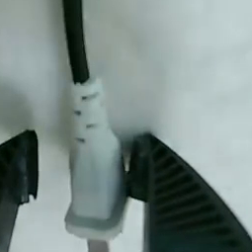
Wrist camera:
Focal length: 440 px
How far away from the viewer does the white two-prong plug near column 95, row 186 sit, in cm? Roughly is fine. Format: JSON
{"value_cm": 12}
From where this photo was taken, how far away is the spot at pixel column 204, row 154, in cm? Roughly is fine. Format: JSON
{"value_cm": 12}
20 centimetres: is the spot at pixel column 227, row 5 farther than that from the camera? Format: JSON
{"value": false}
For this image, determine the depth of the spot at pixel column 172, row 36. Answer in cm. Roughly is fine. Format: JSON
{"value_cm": 10}
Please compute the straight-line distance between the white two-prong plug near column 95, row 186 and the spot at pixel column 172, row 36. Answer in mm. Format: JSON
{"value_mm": 43}
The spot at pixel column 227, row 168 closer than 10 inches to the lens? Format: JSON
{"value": true}
